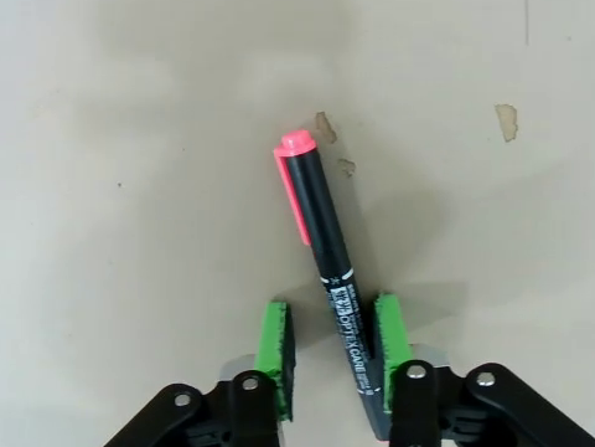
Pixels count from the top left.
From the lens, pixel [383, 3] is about 0.121m away.
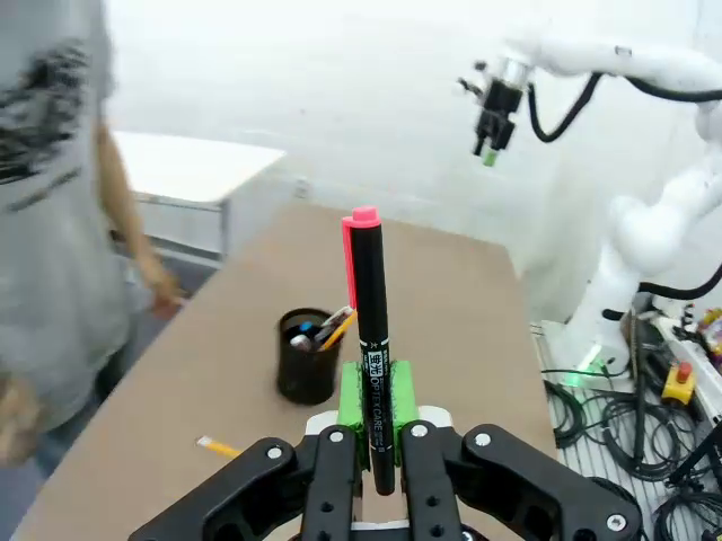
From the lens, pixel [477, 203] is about 1.875m away.
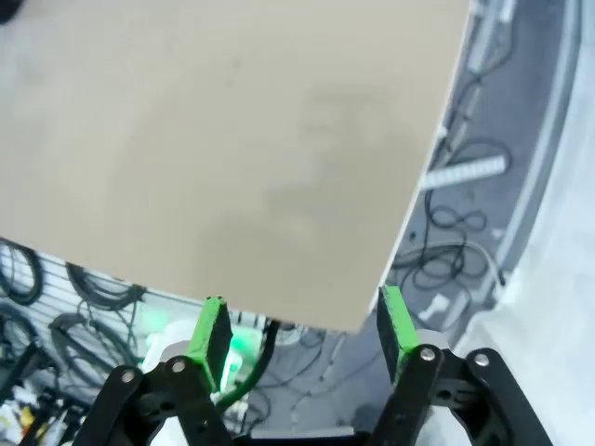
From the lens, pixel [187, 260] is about 0.390m away.
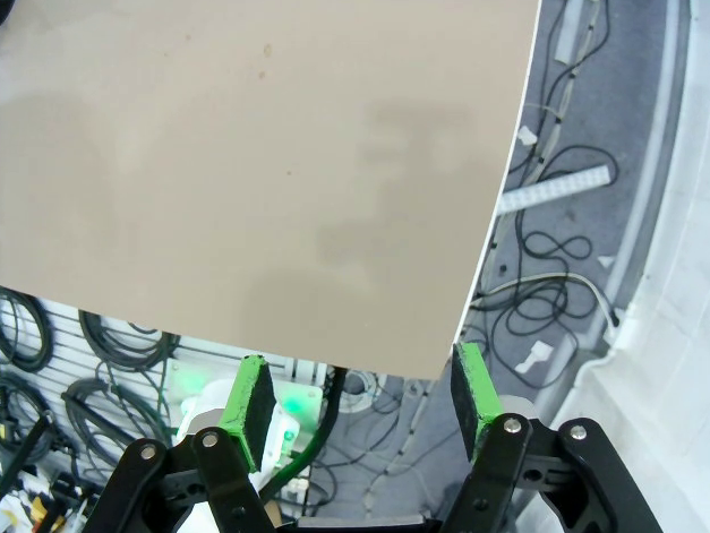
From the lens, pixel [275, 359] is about 0.583m away.
